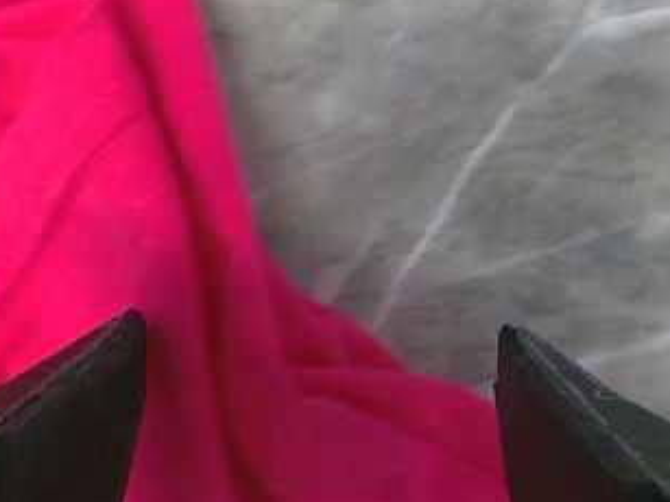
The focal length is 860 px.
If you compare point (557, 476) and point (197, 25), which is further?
point (197, 25)

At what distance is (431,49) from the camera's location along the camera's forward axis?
6.77 inches

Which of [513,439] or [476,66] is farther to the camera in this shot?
[476,66]

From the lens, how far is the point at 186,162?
0.520 feet

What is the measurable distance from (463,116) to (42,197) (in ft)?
0.276

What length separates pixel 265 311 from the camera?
16.5 centimetres

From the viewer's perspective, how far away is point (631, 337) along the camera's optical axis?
191 mm

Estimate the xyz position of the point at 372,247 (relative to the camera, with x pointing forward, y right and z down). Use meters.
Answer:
(0.183, 0.008, -0.001)

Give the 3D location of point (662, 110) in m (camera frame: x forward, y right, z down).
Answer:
(0.177, 0.069, -0.030)

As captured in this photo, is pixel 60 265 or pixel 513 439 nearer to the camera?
pixel 513 439

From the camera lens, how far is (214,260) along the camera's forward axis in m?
0.161

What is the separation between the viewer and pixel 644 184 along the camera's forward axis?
0.181 m

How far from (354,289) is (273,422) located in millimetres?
35

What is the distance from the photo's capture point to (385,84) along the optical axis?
173 mm

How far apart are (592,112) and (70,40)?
104mm

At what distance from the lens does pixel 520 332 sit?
14.3 cm

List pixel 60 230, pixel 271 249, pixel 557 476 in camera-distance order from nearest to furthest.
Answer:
pixel 557 476 < pixel 60 230 < pixel 271 249

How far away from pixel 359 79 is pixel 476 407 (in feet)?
0.235

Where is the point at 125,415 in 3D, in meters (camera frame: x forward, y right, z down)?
(0.139, -0.034, 0.027)

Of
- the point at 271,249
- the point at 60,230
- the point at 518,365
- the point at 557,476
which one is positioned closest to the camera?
the point at 557,476

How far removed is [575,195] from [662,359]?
45 millimetres

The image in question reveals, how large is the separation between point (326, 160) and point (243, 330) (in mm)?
40

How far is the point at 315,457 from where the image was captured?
169 mm
